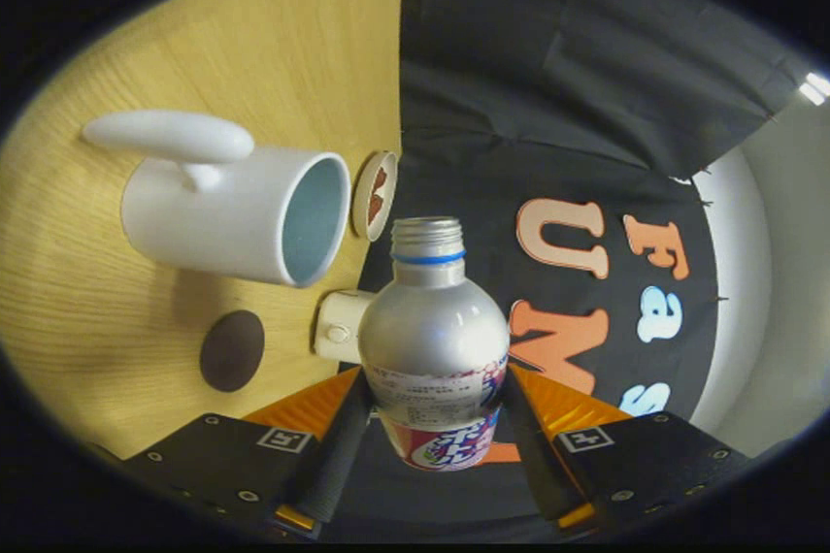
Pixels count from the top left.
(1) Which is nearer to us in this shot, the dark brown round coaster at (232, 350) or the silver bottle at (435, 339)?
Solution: the silver bottle
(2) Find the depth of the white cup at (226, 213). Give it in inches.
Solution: 3.7 in
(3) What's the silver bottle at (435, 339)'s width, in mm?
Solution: 59 mm
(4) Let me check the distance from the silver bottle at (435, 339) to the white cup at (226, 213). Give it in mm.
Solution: 89 mm
